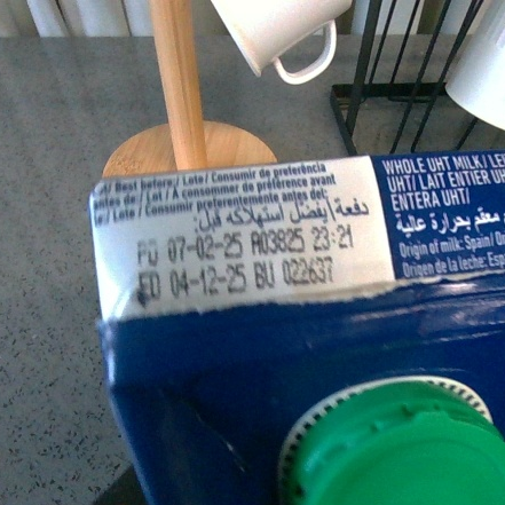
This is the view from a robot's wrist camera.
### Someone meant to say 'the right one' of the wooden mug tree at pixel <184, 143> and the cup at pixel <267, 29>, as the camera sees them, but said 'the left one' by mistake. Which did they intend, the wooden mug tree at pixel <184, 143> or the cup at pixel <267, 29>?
the cup

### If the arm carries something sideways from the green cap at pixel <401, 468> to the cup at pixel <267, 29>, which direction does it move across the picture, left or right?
left

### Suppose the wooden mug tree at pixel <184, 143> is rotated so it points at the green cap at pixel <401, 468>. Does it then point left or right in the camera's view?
right

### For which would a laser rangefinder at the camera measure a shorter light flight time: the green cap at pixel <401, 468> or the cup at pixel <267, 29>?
the green cap

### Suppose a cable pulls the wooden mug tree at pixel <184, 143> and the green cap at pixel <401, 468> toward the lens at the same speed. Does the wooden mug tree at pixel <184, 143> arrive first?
no

